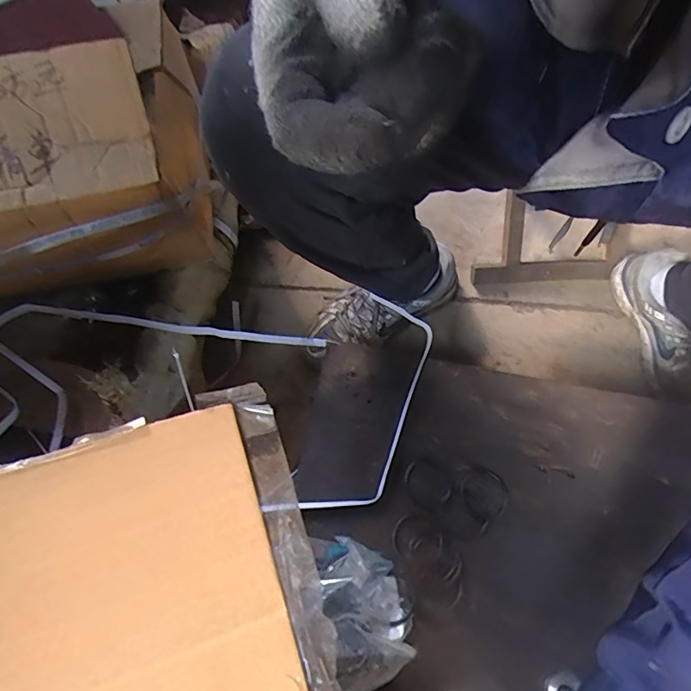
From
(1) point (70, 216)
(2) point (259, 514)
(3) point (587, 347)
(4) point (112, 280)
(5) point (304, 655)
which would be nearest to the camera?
(5) point (304, 655)

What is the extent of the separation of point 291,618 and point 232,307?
54.1 centimetres

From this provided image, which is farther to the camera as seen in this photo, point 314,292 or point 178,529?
point 314,292

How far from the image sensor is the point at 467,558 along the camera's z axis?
478 mm

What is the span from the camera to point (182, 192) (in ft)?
1.767

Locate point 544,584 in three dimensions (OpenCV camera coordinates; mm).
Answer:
(205, 247, 478)

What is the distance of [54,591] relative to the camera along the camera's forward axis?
0.227 meters

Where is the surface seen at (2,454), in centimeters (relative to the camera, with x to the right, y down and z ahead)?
(-40.8, 13.0, 55.1)

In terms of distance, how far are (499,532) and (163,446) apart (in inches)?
14.99

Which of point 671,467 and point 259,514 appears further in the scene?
point 671,467

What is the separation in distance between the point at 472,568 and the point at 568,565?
0.104 m

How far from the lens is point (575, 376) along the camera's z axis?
2.251ft

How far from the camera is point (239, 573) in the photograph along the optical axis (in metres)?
0.239

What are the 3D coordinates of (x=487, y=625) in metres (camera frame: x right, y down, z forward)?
(0.141, 0.279, 0.461)

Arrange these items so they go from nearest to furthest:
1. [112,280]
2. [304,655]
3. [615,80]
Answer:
1. [615,80]
2. [304,655]
3. [112,280]

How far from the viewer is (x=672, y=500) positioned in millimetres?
498

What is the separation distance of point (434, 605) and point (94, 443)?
37.3cm

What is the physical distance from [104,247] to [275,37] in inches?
17.18

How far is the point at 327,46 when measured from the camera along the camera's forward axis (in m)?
0.180

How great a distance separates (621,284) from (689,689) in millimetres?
576

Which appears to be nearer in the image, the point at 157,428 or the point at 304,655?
the point at 304,655

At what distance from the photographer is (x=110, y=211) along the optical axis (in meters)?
0.502

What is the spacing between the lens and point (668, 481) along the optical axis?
0.508m
